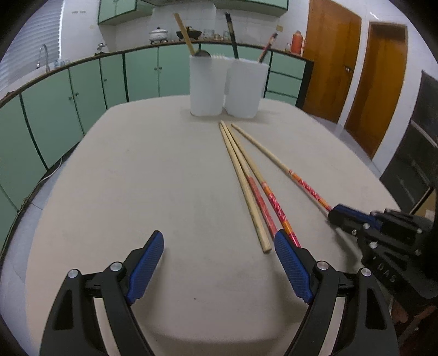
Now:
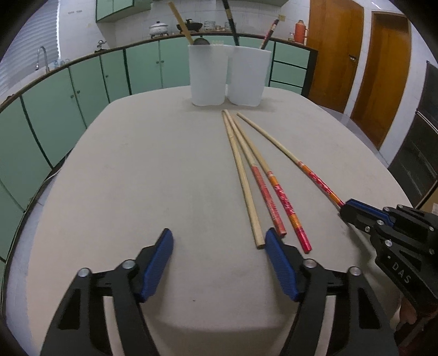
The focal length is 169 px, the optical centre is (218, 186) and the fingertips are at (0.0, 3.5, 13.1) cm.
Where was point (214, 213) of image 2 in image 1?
[214, 218]
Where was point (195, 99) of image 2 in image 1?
[193, 109]
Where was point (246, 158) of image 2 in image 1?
[242, 168]
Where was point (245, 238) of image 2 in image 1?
[247, 243]
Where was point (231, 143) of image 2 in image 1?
[229, 153]
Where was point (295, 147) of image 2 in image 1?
[287, 159]
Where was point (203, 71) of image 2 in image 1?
[203, 81]
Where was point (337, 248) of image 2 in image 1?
[326, 253]
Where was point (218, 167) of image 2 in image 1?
[217, 176]
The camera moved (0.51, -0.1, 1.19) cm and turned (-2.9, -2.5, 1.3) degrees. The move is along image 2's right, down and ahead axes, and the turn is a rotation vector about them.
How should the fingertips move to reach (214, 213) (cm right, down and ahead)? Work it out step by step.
Same point in image 1: (214, 218)
Lens distortion: small
With the camera's turn undone = (214, 218) rotated by (2.9, 2.5, -1.3) degrees = (222, 209)
Parallax in x = 222 - 214 = 8 px, too small to triangulate
Estimated depth: about 14.0 cm
Right of the camera = (x - centre x) * depth / focal length = (214 - 218) * 14.0 / 169 = -0.3 cm
Down from the camera = (y - centre y) * depth / focal length = (213 - 186) * 14.0 / 169 = 2.2 cm
From the fingertips = (right, down, depth) - fingertips = (-0.3, 2.2, 14.0) - (0.0, 3.5, 13.1) = (-0.3, -1.3, 0.9) cm
Would the fingertips close on that exact spot? maybe
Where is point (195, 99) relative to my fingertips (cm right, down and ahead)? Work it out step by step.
Same point in image 1: (193, 109)
Lens distortion: too large to triangulate
Estimated depth: about 28.8 cm
Right of the camera: about -4.5 cm
Down from the camera: about -16.6 cm
From the fingertips = (right, down, depth) - fingertips = (-4.5, -16.6, 28.8) - (0.0, 3.5, 13.1) = (-4.5, -20.1, 15.7) cm
Would the fingertips close on that exact spot? no
